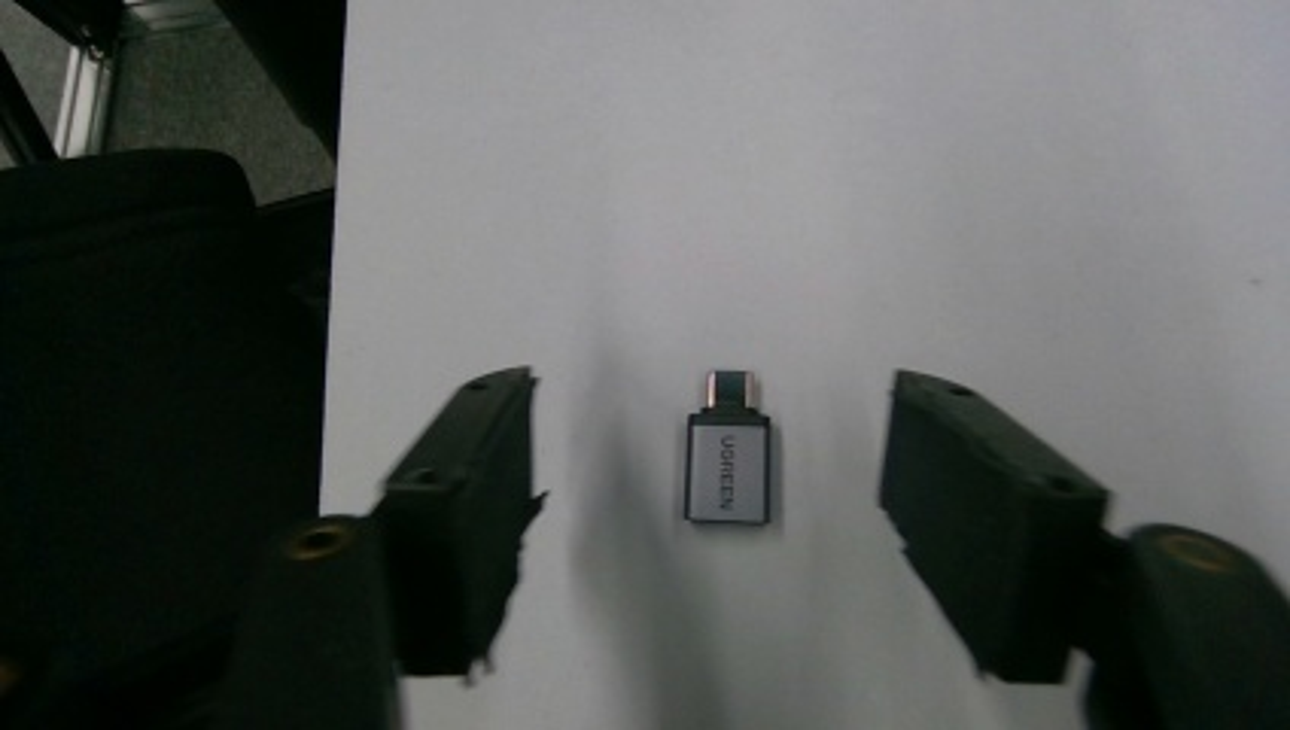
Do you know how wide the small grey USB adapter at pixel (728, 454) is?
1.3 centimeters.
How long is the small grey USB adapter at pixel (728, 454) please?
2.6 centimeters.
